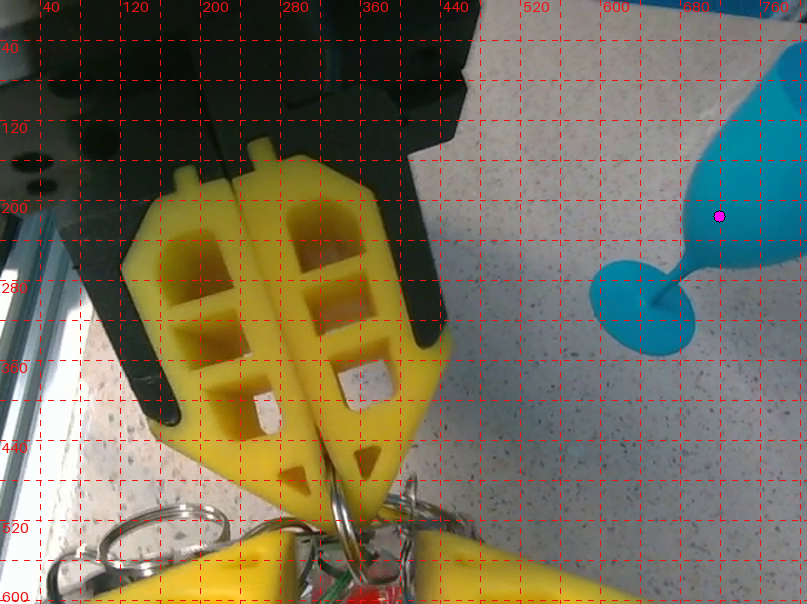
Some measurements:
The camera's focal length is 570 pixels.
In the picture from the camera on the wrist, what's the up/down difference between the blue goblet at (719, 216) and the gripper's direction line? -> Up 0.4 in.
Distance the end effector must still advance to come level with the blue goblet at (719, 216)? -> 8.2 in.
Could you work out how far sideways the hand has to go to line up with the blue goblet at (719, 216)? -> Right 7.1 in.
